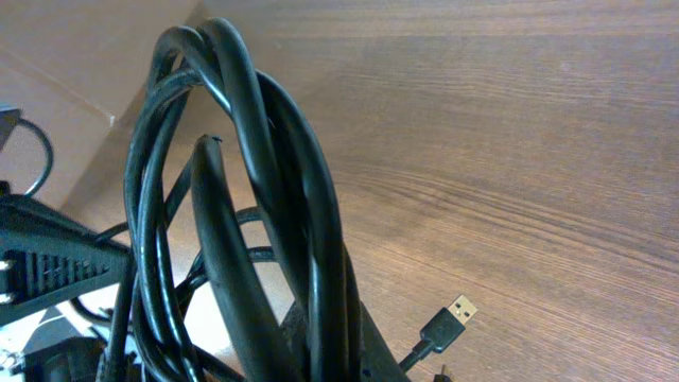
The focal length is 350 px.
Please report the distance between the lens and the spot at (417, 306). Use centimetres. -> About 38.1 cm.
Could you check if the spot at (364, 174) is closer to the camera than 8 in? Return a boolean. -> False
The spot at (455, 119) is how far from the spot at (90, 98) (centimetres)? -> I get 82.6 cm.
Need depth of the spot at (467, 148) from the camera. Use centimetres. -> The camera is 43.6 cm from the spot at (467, 148).
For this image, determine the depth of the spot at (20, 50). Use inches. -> The depth is 27.1 in.
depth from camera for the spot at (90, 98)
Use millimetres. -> Close to 806 mm.
